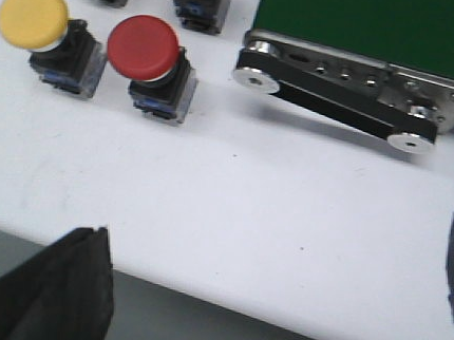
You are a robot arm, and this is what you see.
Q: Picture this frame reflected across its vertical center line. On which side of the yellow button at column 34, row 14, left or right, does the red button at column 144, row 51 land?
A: left
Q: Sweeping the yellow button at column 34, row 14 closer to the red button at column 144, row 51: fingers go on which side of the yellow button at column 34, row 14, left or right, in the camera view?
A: left
